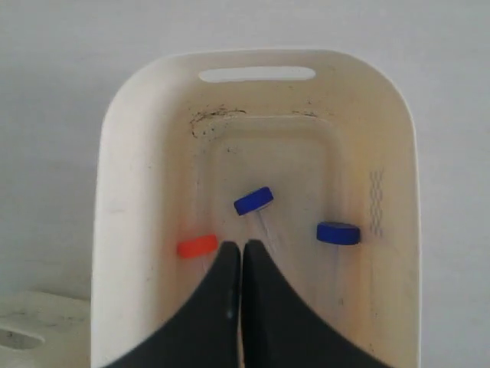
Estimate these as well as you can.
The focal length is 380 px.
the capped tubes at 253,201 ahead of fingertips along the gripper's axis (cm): 19
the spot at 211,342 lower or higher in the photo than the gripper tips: lower
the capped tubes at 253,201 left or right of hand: right
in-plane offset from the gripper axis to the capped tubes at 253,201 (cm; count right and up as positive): [1, -7]
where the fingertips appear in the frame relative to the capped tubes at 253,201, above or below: below
